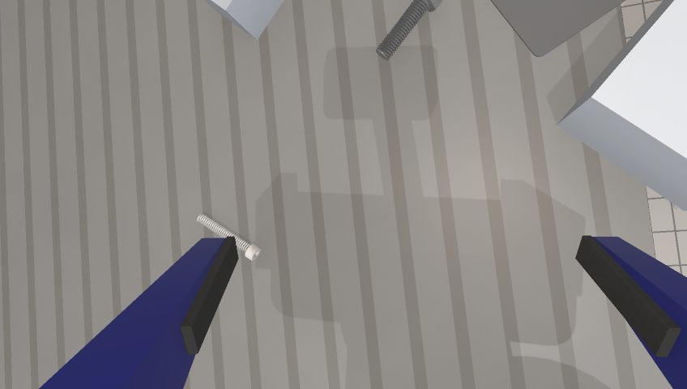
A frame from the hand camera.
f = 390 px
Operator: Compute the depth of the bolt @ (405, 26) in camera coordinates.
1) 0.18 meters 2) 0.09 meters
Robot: 1
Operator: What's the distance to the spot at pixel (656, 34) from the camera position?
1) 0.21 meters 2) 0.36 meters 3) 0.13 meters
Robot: 3
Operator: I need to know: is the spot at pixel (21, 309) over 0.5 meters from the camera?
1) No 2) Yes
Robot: 1
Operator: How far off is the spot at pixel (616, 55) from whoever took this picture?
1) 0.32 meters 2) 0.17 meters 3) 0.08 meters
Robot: 2
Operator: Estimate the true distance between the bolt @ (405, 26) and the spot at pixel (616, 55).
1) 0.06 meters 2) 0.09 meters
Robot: 2
